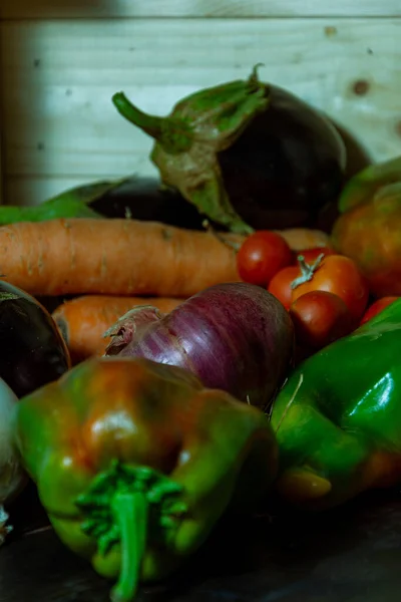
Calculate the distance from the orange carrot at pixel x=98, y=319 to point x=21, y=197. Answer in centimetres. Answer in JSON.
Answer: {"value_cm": 14.6}
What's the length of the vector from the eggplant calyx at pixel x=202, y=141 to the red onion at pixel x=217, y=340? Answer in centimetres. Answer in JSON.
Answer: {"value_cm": 20.8}
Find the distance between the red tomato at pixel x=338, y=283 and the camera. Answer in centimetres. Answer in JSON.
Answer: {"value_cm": 62.9}
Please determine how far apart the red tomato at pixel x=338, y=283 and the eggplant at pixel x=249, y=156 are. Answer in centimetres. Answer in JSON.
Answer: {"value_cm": 11.7}
